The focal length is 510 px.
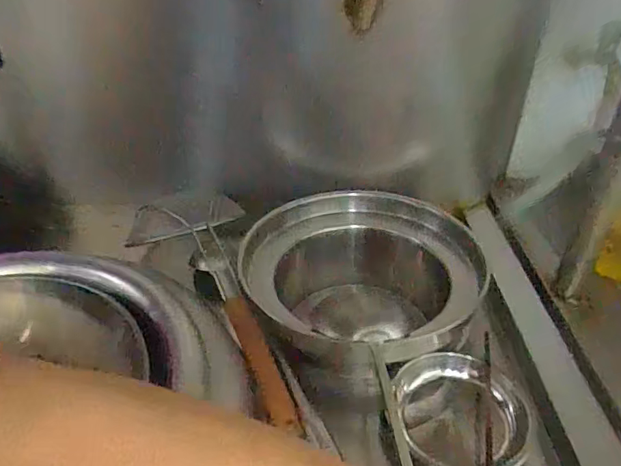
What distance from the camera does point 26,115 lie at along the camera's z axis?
74.5 centimetres

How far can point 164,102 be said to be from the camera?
0.749m

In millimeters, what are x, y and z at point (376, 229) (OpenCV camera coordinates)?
(99, -5, 754)

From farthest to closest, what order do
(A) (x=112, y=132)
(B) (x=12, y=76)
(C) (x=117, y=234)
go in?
(C) (x=117, y=234) → (A) (x=112, y=132) → (B) (x=12, y=76)

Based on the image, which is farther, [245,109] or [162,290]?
[245,109]

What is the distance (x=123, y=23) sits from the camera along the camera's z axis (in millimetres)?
619

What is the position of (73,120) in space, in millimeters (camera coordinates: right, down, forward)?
(-343, -163, 751)

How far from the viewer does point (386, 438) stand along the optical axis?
1.772 ft

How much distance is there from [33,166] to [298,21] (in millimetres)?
462

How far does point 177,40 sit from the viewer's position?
0.621 metres

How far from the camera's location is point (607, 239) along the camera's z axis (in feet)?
1.966

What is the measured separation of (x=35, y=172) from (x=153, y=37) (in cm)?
32.4

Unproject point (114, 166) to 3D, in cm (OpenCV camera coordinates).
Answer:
(-30.8, -10.5, 81.3)

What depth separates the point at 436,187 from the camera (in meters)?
1.070

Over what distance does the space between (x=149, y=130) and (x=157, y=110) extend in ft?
0.131

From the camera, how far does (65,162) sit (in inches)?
31.41

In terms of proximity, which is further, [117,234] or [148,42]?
[117,234]

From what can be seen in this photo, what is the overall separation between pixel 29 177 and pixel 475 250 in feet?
2.242

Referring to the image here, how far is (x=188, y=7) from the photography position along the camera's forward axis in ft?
1.851

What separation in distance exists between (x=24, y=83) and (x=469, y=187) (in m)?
0.825

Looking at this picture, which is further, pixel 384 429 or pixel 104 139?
pixel 104 139

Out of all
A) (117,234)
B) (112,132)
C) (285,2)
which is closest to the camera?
(285,2)

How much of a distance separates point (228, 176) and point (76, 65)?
0.303 metres
